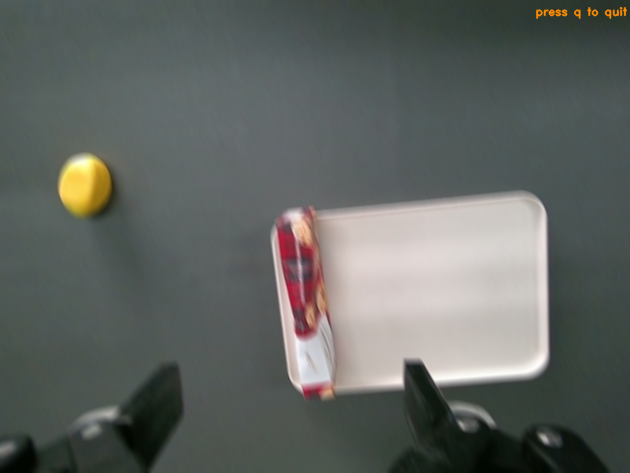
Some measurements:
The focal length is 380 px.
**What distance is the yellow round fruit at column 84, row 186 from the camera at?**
49.9 cm.

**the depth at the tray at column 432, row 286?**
53.0 cm.

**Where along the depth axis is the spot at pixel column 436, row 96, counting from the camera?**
49.7 cm.

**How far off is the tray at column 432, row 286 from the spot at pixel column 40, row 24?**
63.2 cm.

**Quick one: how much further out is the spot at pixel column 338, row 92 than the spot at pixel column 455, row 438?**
40.5 cm.

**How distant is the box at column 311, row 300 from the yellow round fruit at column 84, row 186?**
33.4 cm.

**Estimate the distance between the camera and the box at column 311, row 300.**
45.3 cm.

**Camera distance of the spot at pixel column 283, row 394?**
56.6 cm.

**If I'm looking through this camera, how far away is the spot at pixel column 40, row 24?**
50.5 cm.

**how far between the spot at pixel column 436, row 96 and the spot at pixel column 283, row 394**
47.0 cm.

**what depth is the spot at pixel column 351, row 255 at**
52.9 cm.

